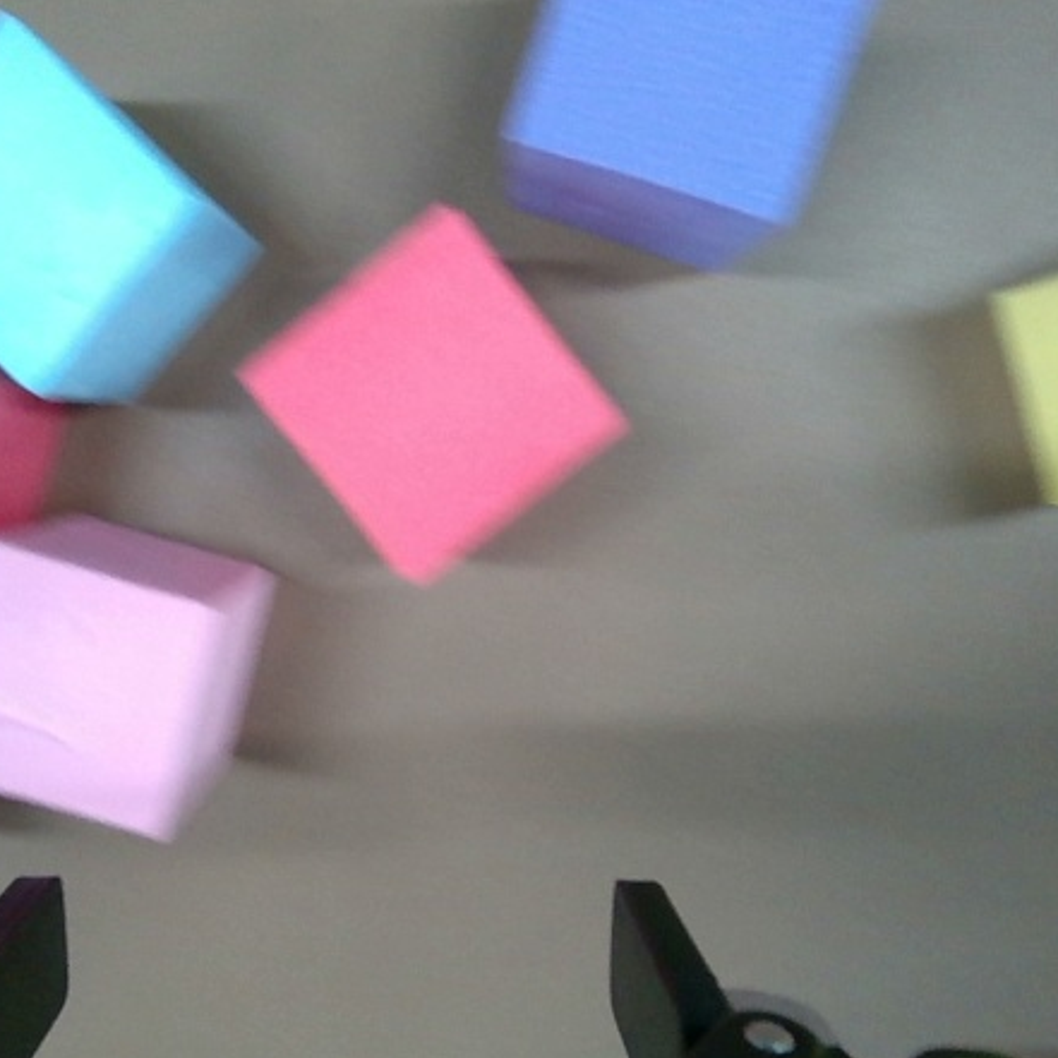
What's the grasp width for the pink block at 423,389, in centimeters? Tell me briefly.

The physical width of the pink block at 423,389 comes out to 6.1 cm.

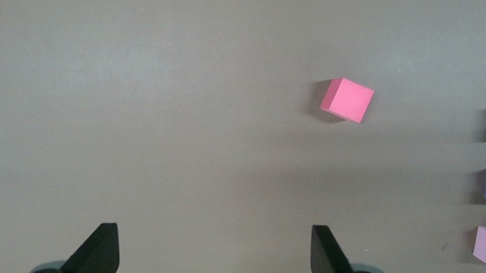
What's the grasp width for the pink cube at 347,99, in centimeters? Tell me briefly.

The physical width of the pink cube at 347,99 comes out to 7.2 cm.

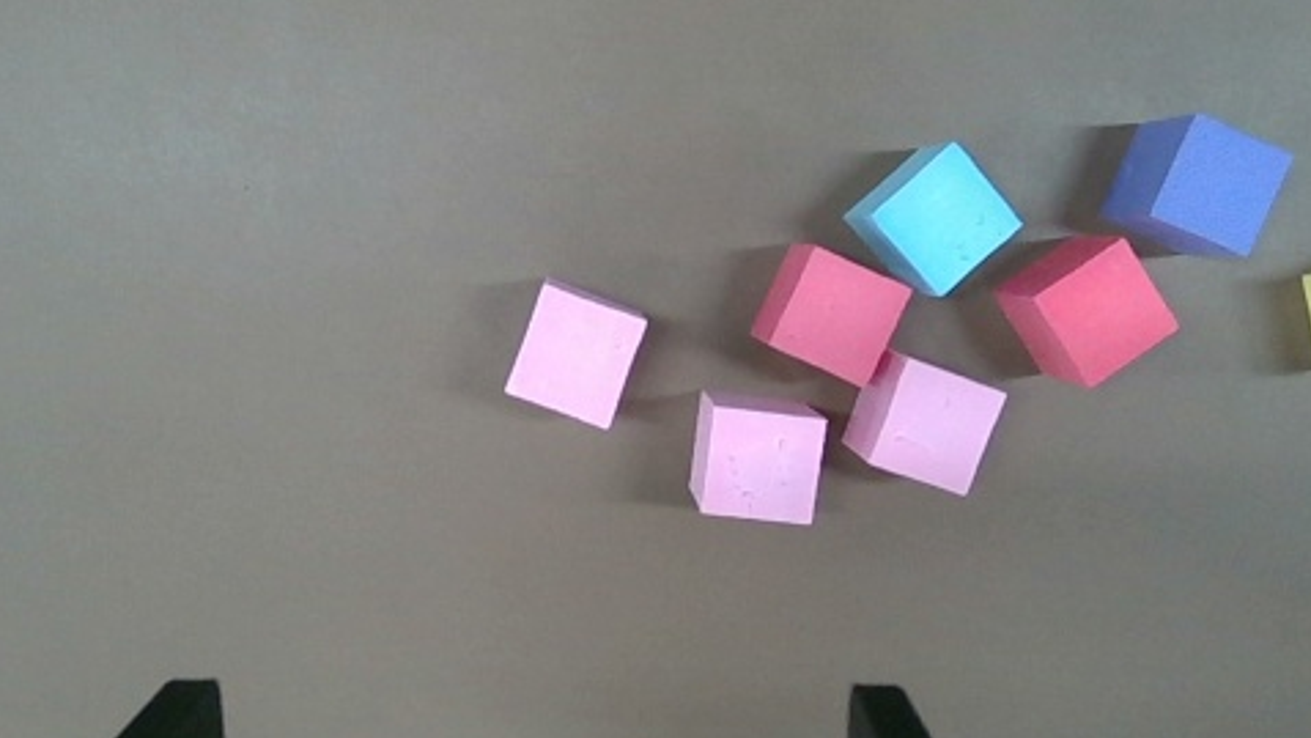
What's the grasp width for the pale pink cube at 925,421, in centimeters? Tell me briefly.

The physical width of the pale pink cube at 925,421 comes out to 7.3 cm.

